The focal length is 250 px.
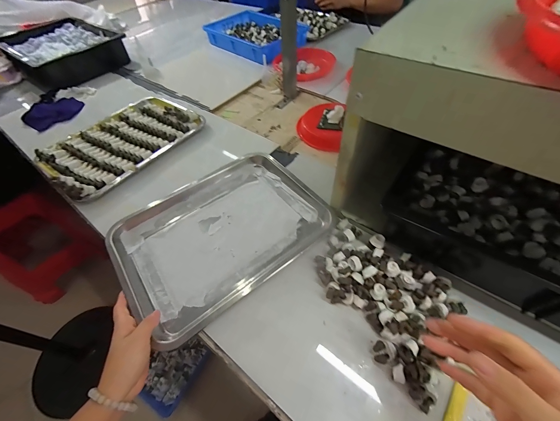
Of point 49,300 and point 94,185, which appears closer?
point 94,185

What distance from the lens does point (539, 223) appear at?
0.34 meters

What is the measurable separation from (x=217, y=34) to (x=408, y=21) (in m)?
0.93

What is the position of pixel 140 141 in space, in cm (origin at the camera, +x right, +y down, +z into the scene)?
(-34.1, -17.0, 61.5)

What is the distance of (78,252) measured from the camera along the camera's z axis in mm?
1205

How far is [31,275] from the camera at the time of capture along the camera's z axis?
1110mm

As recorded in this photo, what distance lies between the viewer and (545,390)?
0.17 m

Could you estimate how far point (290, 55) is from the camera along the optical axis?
2.179 feet

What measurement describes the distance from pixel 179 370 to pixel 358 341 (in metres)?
0.94

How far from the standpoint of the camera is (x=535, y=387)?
0.588 feet

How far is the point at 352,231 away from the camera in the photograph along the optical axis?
0.43 meters

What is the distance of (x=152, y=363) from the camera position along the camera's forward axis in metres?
1.00

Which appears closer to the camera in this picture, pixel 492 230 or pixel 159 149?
pixel 492 230

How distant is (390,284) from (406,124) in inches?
8.78

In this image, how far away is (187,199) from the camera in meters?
0.50

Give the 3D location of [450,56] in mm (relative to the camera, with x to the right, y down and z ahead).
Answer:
(156, -140, 229)

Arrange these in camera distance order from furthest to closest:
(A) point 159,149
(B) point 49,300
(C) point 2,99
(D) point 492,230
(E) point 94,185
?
1. (B) point 49,300
2. (C) point 2,99
3. (A) point 159,149
4. (E) point 94,185
5. (D) point 492,230

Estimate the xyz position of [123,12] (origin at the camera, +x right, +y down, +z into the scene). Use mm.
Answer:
(-1155, -1463, 1858)

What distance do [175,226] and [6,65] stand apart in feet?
3.58

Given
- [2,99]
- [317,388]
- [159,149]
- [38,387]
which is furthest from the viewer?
[38,387]

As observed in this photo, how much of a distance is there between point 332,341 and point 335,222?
18.7 cm

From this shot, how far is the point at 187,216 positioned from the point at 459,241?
46.6 cm
